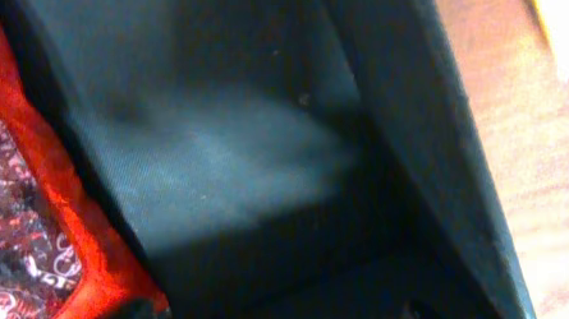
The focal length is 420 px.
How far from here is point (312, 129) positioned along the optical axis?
0.484 ft

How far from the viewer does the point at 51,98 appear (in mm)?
139

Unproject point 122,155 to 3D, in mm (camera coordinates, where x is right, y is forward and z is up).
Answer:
(-57, 145, 1)

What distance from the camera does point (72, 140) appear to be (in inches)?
5.61

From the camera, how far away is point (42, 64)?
0.450 ft

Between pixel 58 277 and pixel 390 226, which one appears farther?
pixel 390 226

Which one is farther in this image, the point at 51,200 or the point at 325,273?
the point at 325,273

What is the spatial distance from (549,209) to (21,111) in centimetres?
18.9

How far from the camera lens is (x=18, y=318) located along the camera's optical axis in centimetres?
12.5

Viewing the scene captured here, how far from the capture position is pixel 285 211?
0.153 metres

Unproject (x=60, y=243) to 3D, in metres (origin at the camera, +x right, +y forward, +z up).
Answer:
(-0.071, 0.128, -0.027)

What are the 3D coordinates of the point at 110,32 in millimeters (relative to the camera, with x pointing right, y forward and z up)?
(-57, 137, 42)

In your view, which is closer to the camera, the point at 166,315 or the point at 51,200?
the point at 51,200

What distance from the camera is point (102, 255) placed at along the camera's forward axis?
13.6 cm

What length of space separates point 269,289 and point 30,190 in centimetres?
9.0

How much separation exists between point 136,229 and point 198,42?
7.0 centimetres

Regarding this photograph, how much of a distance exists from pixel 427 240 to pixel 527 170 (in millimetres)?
49

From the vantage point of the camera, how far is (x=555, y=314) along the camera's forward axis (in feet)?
0.556

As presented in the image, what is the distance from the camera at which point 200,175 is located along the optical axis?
14.8 cm

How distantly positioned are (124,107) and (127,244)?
0.164ft

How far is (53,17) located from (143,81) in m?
0.035
